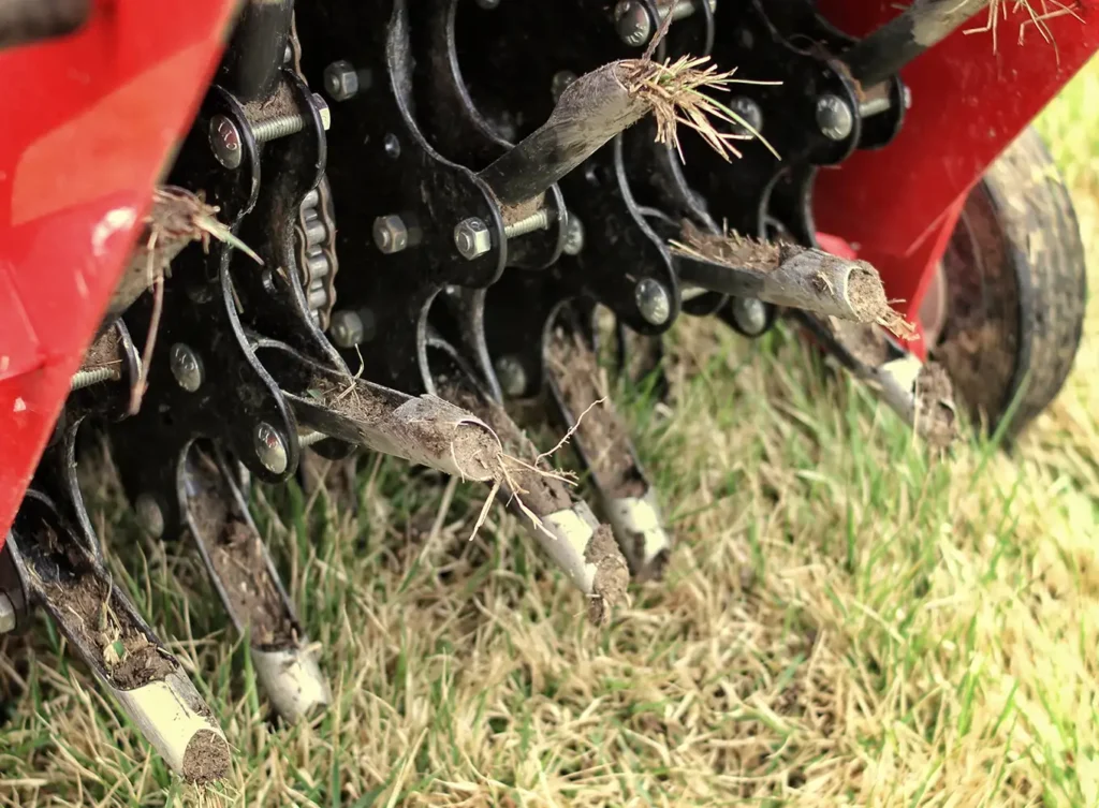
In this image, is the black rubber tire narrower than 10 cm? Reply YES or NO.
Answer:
YES
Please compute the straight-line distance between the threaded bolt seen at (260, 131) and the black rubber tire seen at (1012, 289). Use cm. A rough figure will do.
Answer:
42 cm
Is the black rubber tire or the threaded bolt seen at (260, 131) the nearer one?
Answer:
the threaded bolt
